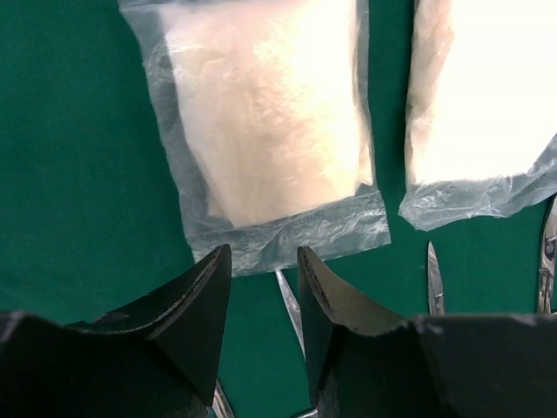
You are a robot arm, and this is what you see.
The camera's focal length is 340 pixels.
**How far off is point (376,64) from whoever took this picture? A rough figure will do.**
151 mm, roughly.

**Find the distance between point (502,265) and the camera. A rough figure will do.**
Estimated at 214 mm.

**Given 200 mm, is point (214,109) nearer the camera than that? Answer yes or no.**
Yes

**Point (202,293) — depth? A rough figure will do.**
About 92 mm from the camera.

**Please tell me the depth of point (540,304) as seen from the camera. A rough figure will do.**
I'd say 235 mm.

